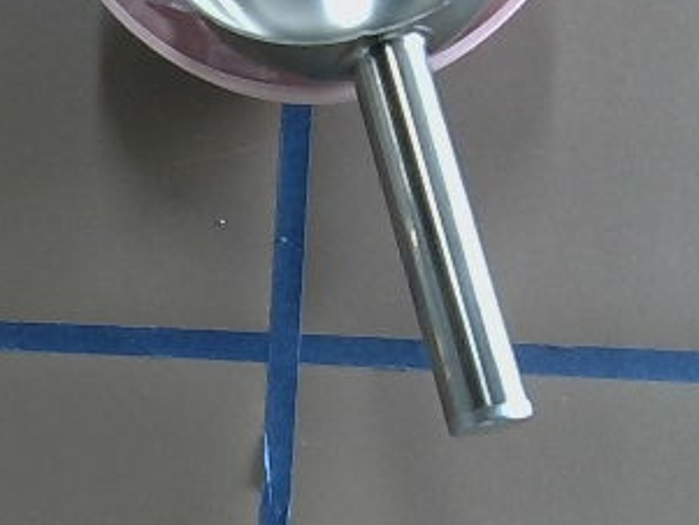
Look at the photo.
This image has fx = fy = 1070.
The point at 519,235 lies at roughly 14.1 in from the camera.
The camera sees the point at 632,89 at a depth of 14.3 in.
Measured from the camera, the point at 697,277 is 14.0 in away.
In this image, the depth of the point at 595,523 is roughly 13.6 in.
